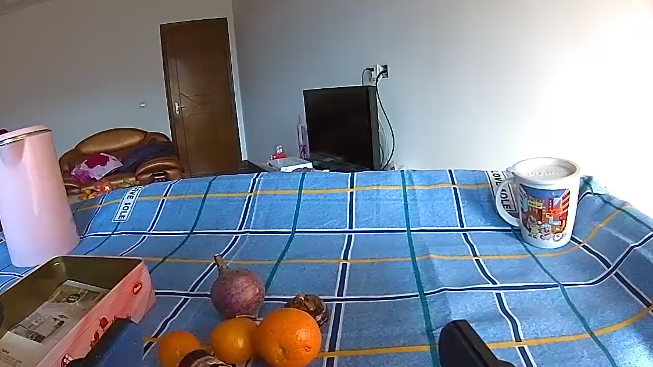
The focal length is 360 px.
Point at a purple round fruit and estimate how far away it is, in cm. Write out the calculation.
Location: (237, 293)
Edge pixels: (211, 285), (265, 292)
Size in the image = √((265 - 211)² + (292 - 285)²) = 54 px
Actual size ≈ 4.9 cm
Depth = focal length × actual size / size in the image = 360 × 4.9 / 54 = 32.7 cm
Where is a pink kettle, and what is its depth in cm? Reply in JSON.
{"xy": [31, 197], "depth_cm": 44.7}
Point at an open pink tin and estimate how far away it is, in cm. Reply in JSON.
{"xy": [52, 324], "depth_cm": 31.0}
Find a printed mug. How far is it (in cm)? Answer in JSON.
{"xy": [545, 202], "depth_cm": 34.5}
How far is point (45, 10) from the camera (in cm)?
308.3
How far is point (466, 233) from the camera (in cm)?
43.4
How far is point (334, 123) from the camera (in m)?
1.987
